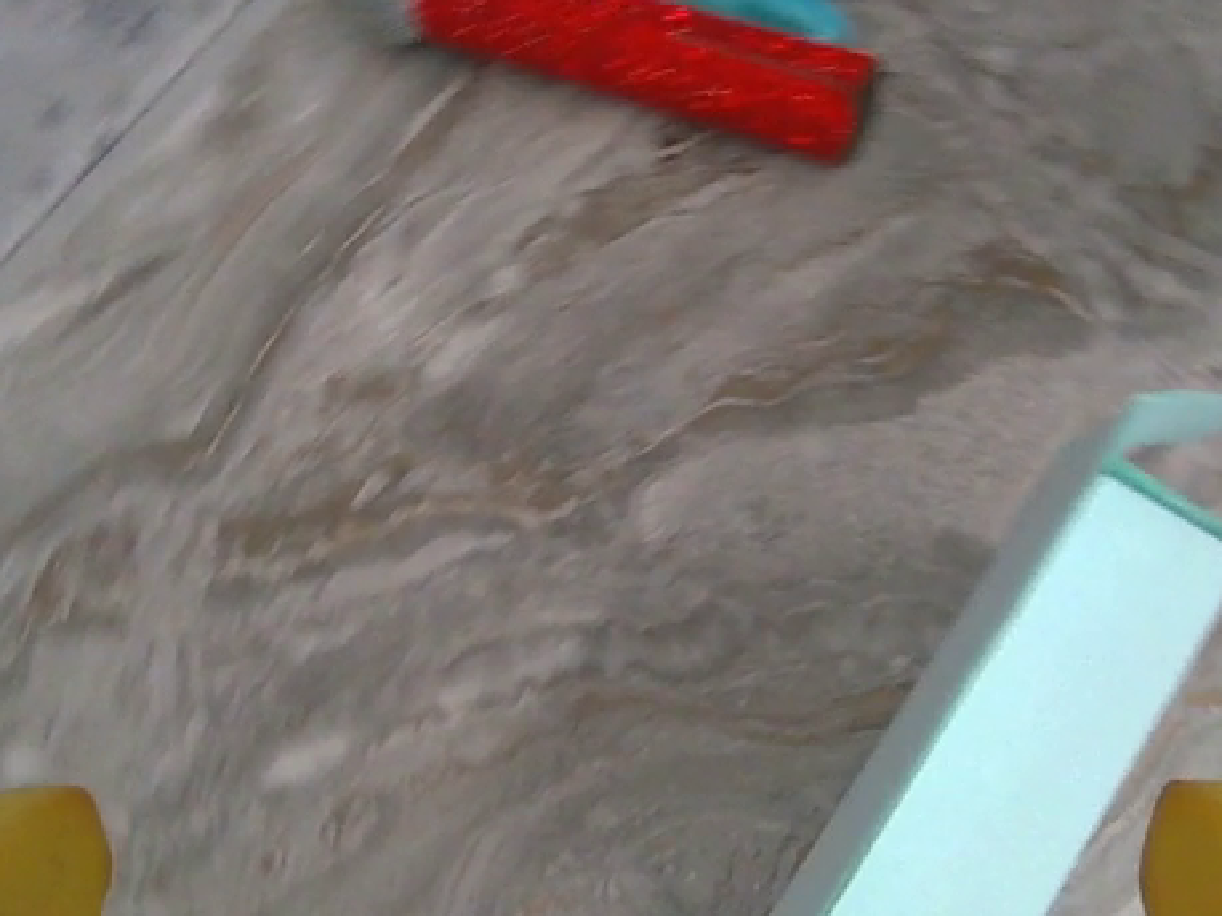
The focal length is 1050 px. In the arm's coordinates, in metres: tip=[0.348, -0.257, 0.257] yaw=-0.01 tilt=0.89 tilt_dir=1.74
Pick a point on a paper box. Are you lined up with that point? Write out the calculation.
Paper box: at (991, 786)
Going straight down, the gripper lands at: (801, 902)
Gap right in the picture ≈ 0.046 m
Gap up in the picture ≈ 0.019 m
Picture right, in the arm's axes = (cos(yaw), sin(yaw)) = (cos(-0.01), sin(-0.01)) = (1.000, -0.010)
Picture up, in the arm's axes = (-sin(yaw), cos(yaw)) = (0.010, 1.000)
Move = gap right × picture right + gap up × picture up = 0.046 × (1.000, -0.010) + 0.019 × (0.010, 1.000) = (0.046, 0.019) m
Goal = tip + move = (0.348, -0.257) + (0.046, 0.019) = (0.394, -0.238) m
Distance to move = √(0.046² + 0.019²) = 0.050 m
Lined up (within 0.02 m)? 0.050 ≥ 0.02, so no
